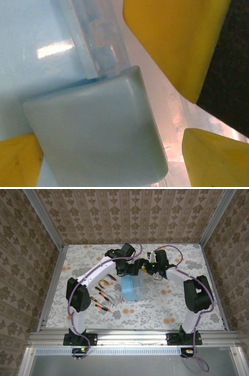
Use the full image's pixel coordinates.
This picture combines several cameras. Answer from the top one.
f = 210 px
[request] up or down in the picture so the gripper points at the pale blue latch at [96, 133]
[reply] Up
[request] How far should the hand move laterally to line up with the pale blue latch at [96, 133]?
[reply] Left 0.6 centimetres
